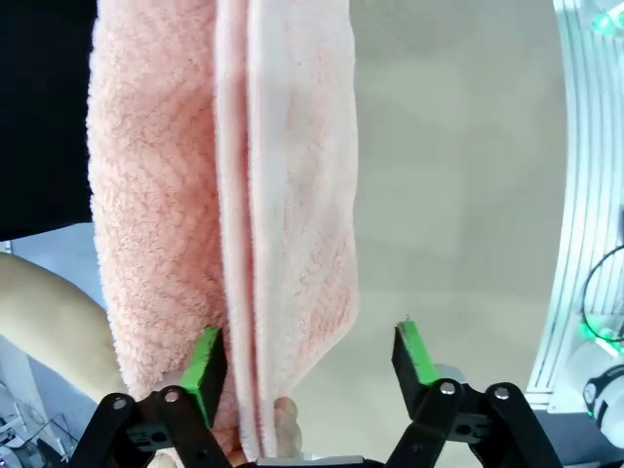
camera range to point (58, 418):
239.0 cm
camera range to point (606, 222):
53.0 cm
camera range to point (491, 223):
47.2 cm
